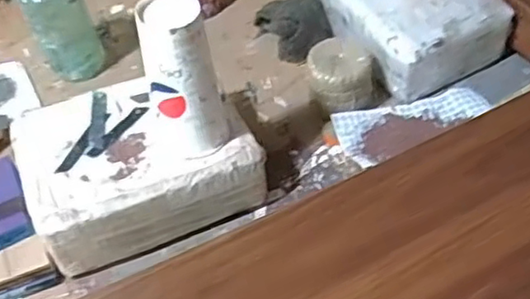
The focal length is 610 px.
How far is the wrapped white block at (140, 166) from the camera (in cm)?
76.4
